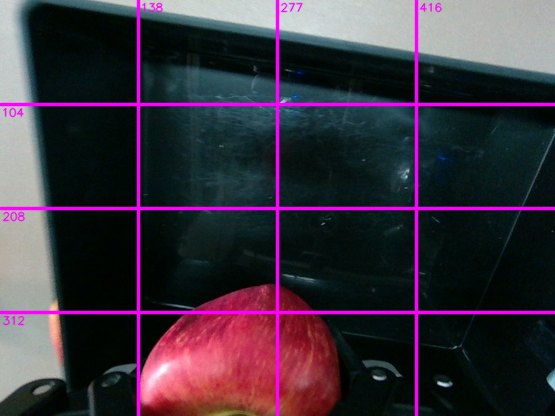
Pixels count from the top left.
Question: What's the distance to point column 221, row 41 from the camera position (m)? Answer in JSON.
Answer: {"value_m": 0.167}

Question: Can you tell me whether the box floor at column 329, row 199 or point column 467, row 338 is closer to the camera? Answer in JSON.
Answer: {"value": "box floor at column 329, row 199"}

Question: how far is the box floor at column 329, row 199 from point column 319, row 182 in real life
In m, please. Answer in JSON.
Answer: {"value_m": 0.016}

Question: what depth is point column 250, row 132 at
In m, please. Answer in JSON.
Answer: {"value_m": 0.247}

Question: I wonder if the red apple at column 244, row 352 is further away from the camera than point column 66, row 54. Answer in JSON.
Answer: {"value": false}

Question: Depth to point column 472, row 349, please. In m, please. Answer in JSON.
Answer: {"value_m": 0.297}

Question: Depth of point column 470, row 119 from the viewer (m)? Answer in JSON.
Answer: {"value_m": 0.235}

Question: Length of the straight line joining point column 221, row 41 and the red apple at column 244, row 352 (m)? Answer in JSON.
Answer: {"value_m": 0.145}

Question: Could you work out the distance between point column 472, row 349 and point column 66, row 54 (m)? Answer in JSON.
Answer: {"value_m": 0.368}

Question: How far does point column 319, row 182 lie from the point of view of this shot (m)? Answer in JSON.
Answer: {"value_m": 0.259}

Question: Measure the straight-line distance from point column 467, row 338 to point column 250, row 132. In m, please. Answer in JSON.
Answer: {"value_m": 0.267}

